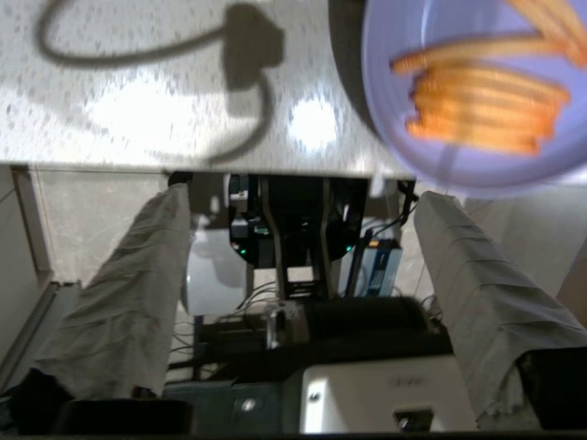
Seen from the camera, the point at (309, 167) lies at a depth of 256mm.
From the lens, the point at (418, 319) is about 500mm away.
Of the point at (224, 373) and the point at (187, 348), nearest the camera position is the point at (224, 373).
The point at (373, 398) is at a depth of 369mm.
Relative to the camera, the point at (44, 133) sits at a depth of 222mm.
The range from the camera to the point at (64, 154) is 229mm.
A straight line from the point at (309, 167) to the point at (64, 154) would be 149mm long.
